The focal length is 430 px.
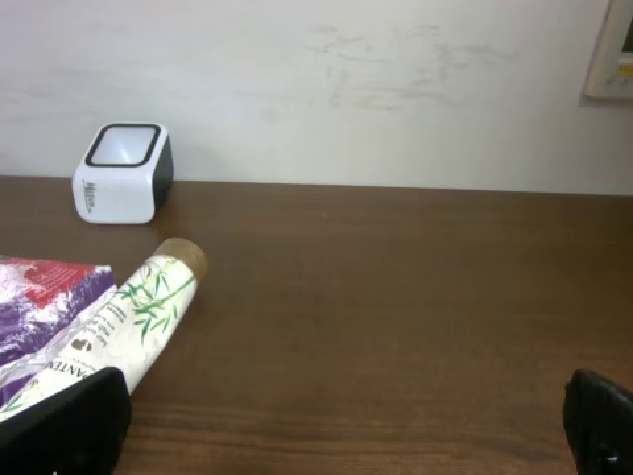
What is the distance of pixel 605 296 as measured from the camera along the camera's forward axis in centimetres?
40.0

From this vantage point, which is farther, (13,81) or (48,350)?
(13,81)

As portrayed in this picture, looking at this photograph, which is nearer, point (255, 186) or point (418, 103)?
point (418, 103)

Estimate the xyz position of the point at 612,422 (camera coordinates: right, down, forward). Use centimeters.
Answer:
(5.4, 3.4, 7.4)

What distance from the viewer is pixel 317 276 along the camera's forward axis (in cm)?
42.7

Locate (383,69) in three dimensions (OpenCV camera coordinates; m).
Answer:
(0.087, -0.218, 0.547)

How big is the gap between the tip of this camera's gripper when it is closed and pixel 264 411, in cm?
21.5

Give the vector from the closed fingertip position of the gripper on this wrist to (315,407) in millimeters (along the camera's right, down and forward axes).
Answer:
(-5, 81, 196)

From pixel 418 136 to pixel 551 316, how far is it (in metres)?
0.309

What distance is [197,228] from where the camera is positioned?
0.510m

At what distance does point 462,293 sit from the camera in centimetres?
40.3

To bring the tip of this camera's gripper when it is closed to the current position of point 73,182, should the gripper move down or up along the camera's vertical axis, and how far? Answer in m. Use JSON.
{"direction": "up", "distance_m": 0.096}

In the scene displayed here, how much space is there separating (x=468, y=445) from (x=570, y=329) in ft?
0.539

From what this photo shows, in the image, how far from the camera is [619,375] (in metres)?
0.314

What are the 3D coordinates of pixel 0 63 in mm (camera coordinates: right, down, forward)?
(-407, -224, 570)

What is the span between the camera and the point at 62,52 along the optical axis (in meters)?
0.558

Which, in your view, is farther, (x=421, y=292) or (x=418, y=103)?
(x=418, y=103)

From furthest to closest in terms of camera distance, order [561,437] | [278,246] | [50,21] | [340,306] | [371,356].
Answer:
[50,21] → [278,246] → [340,306] → [371,356] → [561,437]

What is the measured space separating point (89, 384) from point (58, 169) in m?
0.659

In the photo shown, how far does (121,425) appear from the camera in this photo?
0.096 meters

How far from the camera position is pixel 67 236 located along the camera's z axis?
49.3cm

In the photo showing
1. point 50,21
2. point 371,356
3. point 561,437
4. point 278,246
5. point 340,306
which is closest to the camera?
point 561,437

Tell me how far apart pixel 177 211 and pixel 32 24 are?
0.292 m

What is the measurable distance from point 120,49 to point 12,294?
1.236 ft

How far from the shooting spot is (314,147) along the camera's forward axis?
60.4cm

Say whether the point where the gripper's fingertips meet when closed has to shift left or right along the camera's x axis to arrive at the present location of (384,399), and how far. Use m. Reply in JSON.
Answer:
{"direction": "right", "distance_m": 0.043}

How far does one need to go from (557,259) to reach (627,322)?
0.348ft
